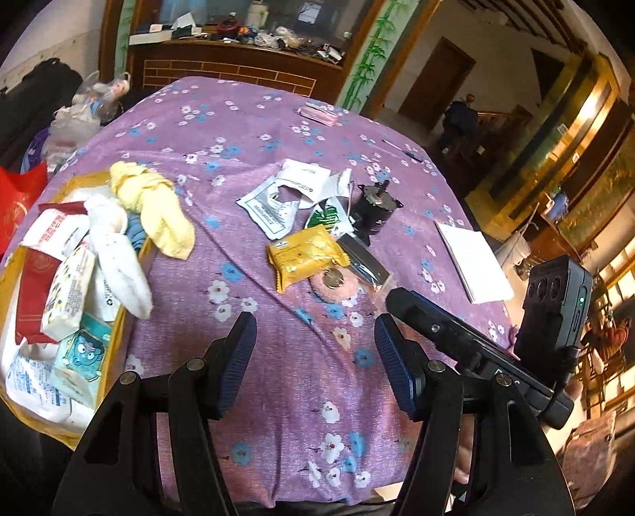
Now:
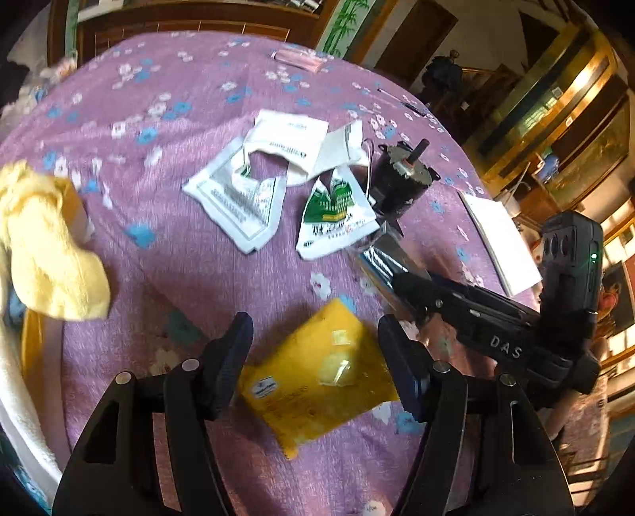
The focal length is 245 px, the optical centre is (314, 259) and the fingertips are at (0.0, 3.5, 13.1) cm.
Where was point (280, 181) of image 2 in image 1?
[294, 203]
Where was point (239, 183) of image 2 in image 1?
[271, 203]
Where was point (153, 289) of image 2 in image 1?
[217, 250]
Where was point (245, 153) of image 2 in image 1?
[275, 186]
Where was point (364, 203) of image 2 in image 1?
[346, 220]
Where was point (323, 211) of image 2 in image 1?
[318, 222]
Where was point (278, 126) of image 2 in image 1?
[297, 171]
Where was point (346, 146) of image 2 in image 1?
[336, 185]
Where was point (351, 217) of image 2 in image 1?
[337, 229]
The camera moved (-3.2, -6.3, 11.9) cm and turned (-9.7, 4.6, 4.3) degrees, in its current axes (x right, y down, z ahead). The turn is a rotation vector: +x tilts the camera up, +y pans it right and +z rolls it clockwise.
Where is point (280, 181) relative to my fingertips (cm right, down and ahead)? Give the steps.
Same point in image 1: (294, 203)
Lens distortion: small
Without the rotation = (294, 203) rotated by (9.7, -4.6, -4.3) degrees = (266, 159)
Shift in y = 159 - 181 = -22 px
Pixels from centre = 159 - 259 = -100 px
Depth = (focal length * move down - pixels from centre * move ahead) / shift = (245 * (-6.3) - (-100) * 11.9) / (-22) = (-1543.5 - (-1190)) / (-22) = -353.5 / (-22) = 16.1 cm
Right of the camera ~ -2.3 cm
Down from the camera ~ -5.4 cm
From the fingertips = (right, down, depth) - fingertips = (-2.3, -5.4, 16.1) - (0.0, 3.5, 13.1) = (-2.3, -8.9, 3.0) cm
Between the fingers? no
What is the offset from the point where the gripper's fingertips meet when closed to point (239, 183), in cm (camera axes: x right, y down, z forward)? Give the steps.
Same point in image 1: (271, 203)
Lens distortion: too large to triangulate
Depth ~ 16.3 cm
Right of the camera ~ -5.4 cm
Down from the camera ~ -5.4 cm
From the fingertips = (right, down, depth) - fingertips = (-5.4, -5.4, 16.3) - (0.0, 3.5, 13.1) = (-5.4, -8.9, 3.2) cm
Between the fingers? no
